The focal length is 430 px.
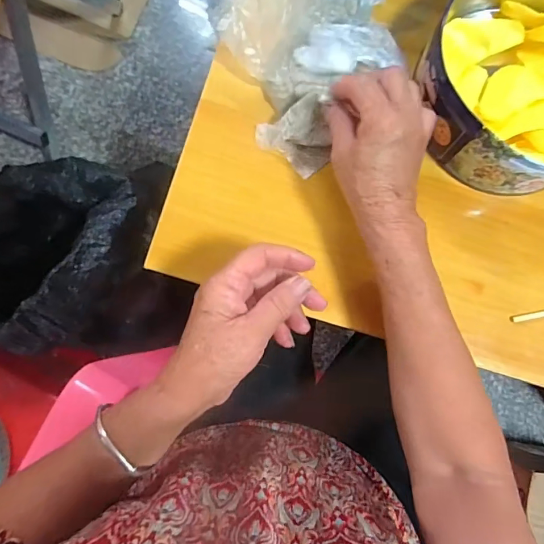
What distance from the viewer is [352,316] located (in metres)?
0.39

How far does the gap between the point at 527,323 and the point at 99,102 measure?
0.94m

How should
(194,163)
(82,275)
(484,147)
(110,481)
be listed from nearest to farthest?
(110,481)
(484,147)
(194,163)
(82,275)

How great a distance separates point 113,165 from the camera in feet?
3.12

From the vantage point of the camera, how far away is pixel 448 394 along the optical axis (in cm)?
29.8

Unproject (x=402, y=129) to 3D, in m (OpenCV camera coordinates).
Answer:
(0.097, -0.102, 0.315)

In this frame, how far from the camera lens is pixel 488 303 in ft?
1.31

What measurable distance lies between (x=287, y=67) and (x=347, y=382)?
1.236ft

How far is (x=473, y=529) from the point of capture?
0.25m

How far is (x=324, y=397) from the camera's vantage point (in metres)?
0.56

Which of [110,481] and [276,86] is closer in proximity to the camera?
[110,481]

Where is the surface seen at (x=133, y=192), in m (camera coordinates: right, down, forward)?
(-0.182, -0.102, 0.603)

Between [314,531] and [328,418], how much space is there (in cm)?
29.0

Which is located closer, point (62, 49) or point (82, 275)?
point (82, 275)

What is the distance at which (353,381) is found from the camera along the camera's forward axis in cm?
55.8

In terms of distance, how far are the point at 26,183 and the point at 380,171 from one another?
0.54 m

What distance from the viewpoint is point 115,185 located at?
607 mm

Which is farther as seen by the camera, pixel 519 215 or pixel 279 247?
pixel 519 215

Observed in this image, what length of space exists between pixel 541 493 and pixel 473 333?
41.9 cm

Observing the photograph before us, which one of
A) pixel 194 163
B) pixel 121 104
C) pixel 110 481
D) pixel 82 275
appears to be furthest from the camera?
pixel 121 104

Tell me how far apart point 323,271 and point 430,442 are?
0.17 metres

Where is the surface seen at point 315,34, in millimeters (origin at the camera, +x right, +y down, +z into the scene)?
(41, -204, 392)

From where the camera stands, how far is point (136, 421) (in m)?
0.28
